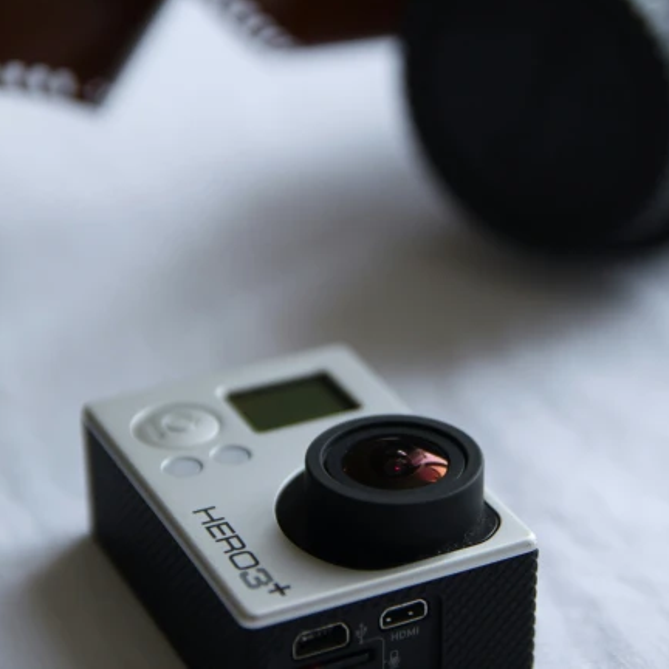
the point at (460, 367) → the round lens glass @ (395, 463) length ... 9.1 centimetres.
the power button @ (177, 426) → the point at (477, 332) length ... 8.9 centimetres.
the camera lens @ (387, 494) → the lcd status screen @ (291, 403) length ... 4.8 centimetres.
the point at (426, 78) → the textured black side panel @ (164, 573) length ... 13.2 centimetres.
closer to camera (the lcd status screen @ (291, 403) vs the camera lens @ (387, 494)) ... The camera lens.
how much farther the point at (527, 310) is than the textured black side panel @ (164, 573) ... 9.9 centimetres.
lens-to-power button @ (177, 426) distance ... 32.7 centimetres.
